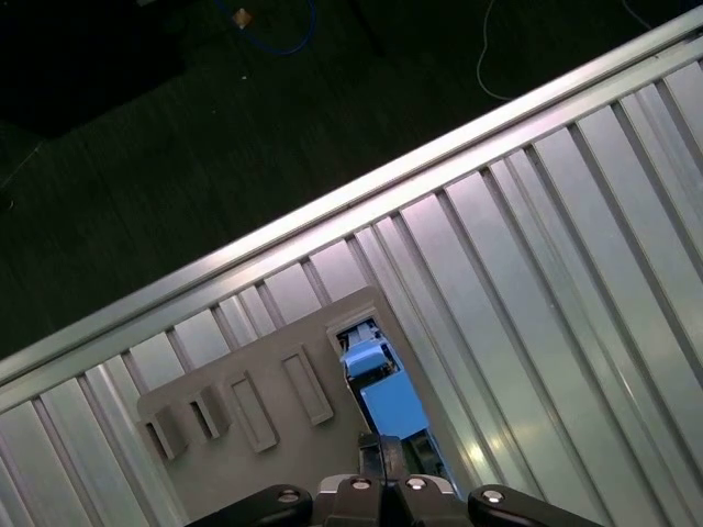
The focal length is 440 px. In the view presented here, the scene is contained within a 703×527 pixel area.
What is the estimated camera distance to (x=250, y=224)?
3.780 feet

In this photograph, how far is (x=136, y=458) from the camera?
1.104 ft

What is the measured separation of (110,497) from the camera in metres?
0.335

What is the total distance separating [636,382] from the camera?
34.1 centimetres

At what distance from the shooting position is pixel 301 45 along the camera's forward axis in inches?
46.34

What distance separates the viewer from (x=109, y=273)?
1151mm

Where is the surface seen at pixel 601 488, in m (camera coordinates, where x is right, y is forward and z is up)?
(0.197, 0.340, -0.173)

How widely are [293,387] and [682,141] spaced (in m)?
0.363

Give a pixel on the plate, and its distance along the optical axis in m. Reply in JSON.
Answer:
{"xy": [253, 439], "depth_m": 0.321}

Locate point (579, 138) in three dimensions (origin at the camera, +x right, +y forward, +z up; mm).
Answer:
(183, 347, 105)

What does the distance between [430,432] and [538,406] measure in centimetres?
19.2

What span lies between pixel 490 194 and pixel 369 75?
95.2 centimetres

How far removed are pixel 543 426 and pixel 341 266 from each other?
203 mm

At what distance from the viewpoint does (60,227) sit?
1.155 meters

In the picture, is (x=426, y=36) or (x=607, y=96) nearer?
(x=607, y=96)

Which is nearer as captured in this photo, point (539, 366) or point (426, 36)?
point (539, 366)

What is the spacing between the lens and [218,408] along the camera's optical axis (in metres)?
0.323
